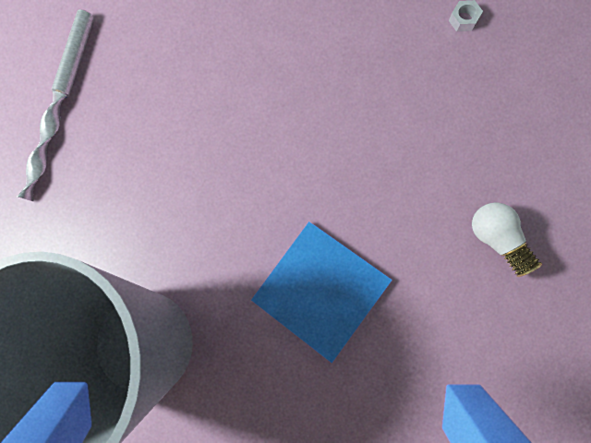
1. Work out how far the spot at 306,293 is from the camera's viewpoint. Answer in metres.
0.220
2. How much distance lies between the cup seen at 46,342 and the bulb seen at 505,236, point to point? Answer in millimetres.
204
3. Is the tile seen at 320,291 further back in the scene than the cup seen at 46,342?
yep
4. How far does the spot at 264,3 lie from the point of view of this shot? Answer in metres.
0.253
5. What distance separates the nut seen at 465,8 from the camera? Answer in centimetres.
24.0
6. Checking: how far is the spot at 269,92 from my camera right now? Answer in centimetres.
24.4
